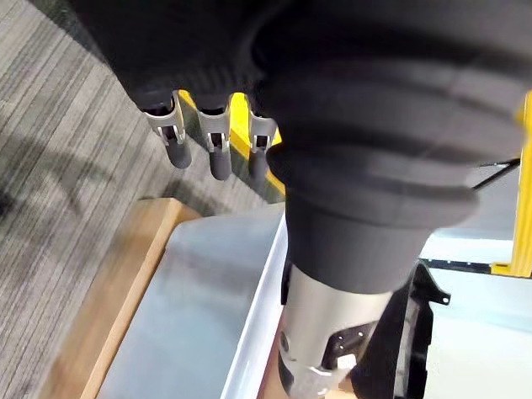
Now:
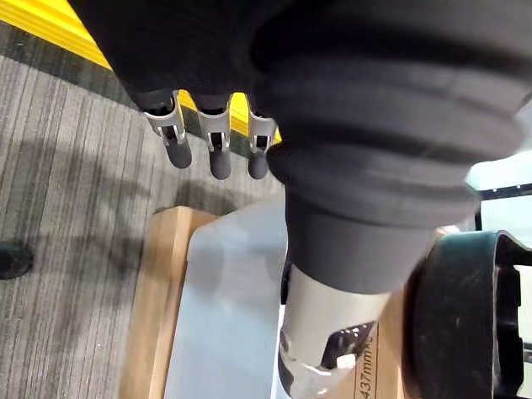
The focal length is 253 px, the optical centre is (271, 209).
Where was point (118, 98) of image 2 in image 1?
hidden
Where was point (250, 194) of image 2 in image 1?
[231, 207]
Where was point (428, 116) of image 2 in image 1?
on the gripper
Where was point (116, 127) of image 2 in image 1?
[128, 111]
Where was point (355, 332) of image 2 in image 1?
on the gripper
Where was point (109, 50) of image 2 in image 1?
on the gripper
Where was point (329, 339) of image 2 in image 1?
on the gripper
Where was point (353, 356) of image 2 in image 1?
on the gripper
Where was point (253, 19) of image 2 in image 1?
on the gripper
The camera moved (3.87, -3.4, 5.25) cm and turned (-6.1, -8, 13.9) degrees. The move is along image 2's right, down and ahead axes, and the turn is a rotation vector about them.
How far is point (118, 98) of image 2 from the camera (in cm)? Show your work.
Same point in image 1: hidden, so can't triangulate
Estimated depth ≈ 55.8 cm
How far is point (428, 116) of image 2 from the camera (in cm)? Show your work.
Same point in image 1: it moves with the camera, so can't triangulate
Estimated depth ≈ 4.6 cm
